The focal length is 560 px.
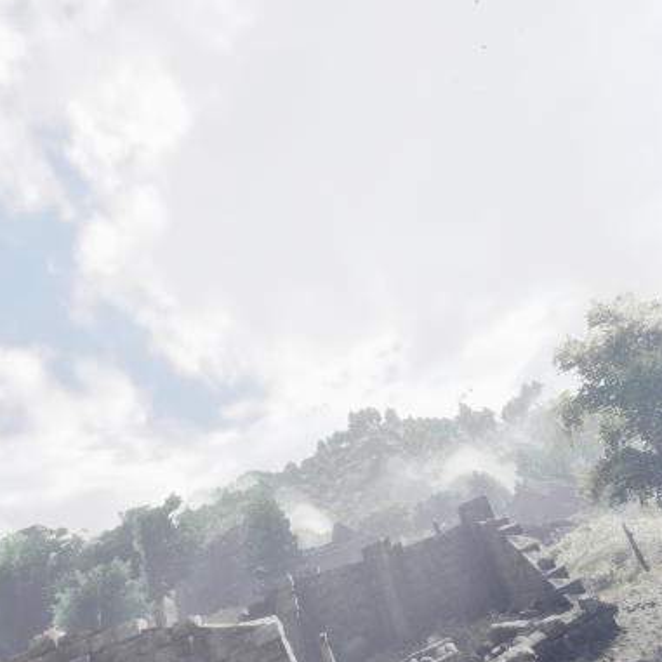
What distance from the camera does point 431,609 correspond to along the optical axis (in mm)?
25174

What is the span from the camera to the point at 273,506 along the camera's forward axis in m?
43.3

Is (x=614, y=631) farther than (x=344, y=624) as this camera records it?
No

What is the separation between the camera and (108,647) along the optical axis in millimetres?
17017

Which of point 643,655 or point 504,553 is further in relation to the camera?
point 504,553

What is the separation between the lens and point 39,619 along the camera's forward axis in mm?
52809

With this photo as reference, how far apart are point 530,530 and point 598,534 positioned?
16539 millimetres

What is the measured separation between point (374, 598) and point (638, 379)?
51.3 ft

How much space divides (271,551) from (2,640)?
24549 mm

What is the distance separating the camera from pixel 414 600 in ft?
83.3

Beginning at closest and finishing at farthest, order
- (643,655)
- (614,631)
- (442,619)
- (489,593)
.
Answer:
1. (643,655)
2. (614,631)
3. (442,619)
4. (489,593)

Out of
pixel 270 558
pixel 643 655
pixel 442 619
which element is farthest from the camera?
pixel 270 558

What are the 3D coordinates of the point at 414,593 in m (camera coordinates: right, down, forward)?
(3.96, 11.47, 25.50)

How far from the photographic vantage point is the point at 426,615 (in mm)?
25089

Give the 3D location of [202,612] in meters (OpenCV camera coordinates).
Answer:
(-15.37, 35.49, 77.88)

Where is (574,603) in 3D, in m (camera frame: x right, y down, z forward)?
(7.64, 8.35, 17.14)

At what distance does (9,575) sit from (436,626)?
44.6 meters

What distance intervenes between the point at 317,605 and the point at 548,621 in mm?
11911

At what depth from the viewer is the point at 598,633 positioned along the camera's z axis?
16122mm

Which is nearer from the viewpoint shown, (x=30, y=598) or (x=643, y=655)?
(x=643, y=655)

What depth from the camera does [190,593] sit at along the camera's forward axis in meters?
77.1

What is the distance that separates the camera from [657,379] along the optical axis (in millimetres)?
15535

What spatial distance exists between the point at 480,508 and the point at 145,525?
4237 centimetres
